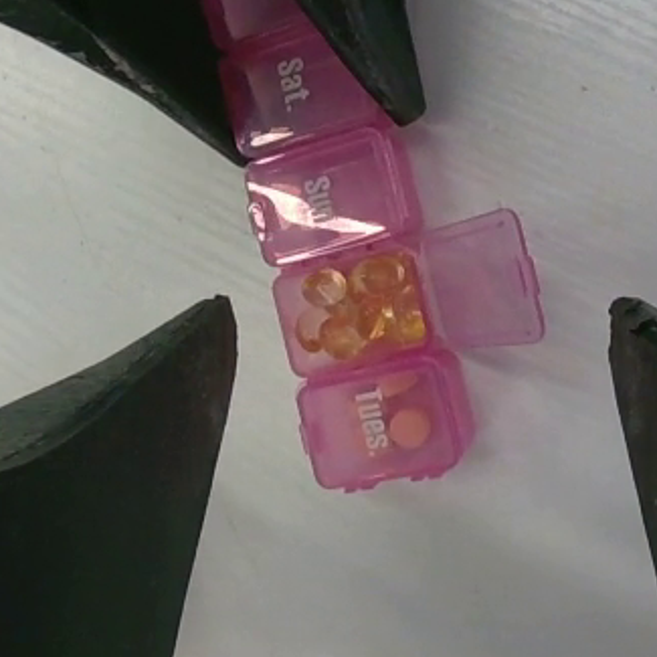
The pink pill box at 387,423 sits 2 in from the gripper's fingertips.
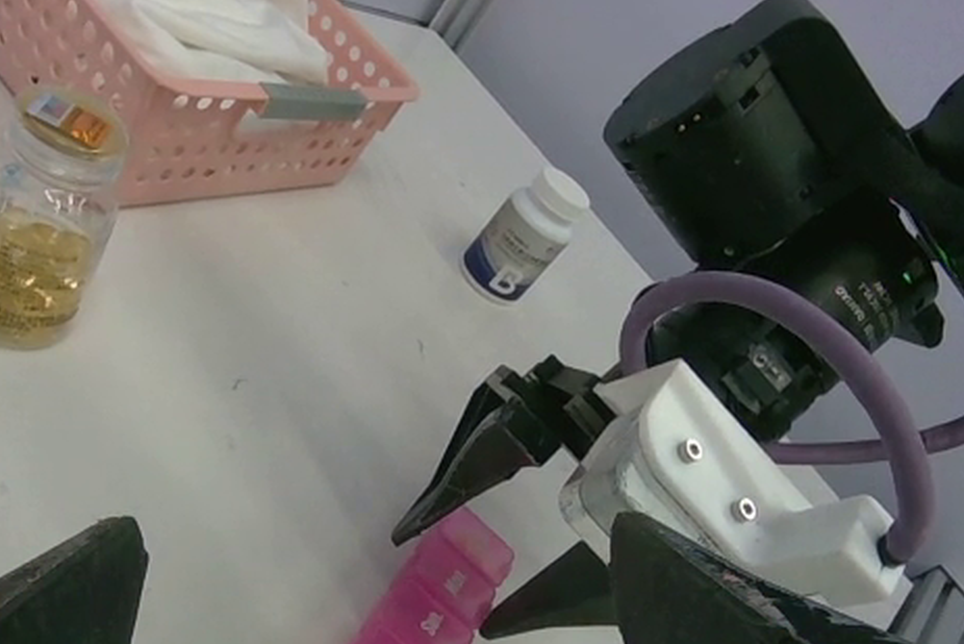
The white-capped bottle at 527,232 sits 16 in from the gripper's fingertips.
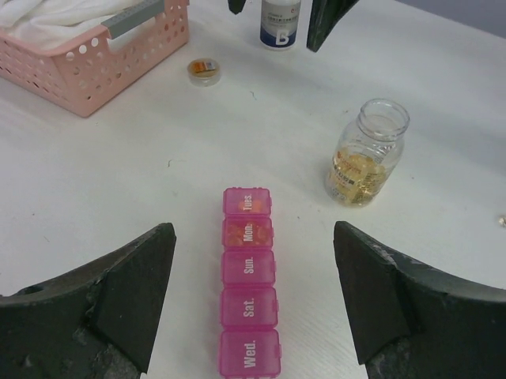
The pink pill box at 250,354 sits 4 in from the gripper's fingertips.
